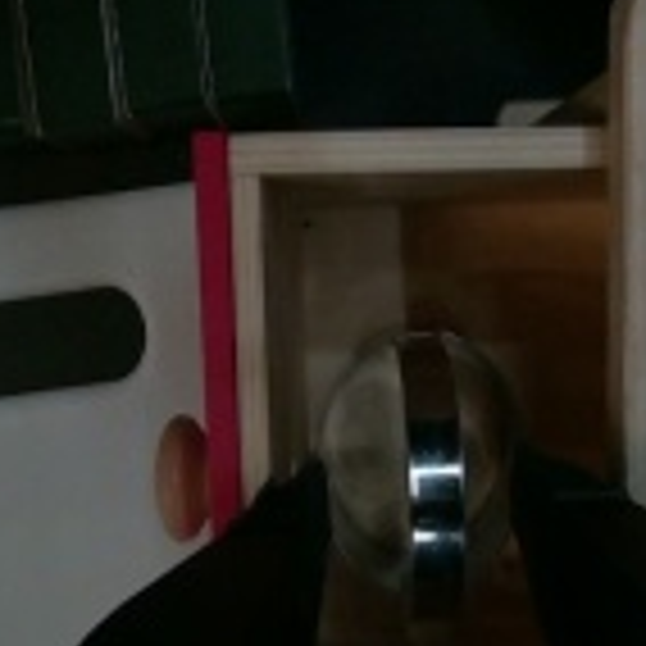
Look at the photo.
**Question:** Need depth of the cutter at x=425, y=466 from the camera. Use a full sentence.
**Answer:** Seen from the camera, the cutter at x=425, y=466 lies at a depth of 149 mm.

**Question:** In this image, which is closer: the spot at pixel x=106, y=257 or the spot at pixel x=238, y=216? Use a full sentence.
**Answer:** For the spot at pixel x=106, y=257 versus the spot at pixel x=238, y=216, closer to the camera is the spot at pixel x=238, y=216.

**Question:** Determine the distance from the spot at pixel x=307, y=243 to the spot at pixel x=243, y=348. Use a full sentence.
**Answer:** The direct distance between the spot at pixel x=307, y=243 and the spot at pixel x=243, y=348 works out to 83 mm.

